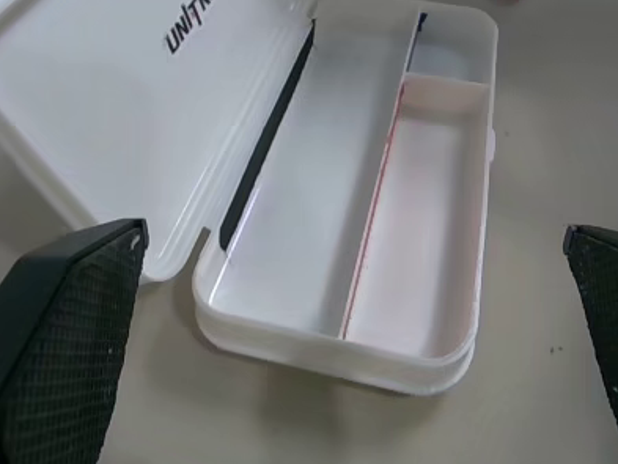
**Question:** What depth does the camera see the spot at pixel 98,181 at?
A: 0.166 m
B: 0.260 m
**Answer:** A

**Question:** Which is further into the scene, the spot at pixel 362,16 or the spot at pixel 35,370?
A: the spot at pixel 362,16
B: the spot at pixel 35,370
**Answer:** A

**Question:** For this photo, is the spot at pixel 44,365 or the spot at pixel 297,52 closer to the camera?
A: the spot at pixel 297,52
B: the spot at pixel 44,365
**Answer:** B

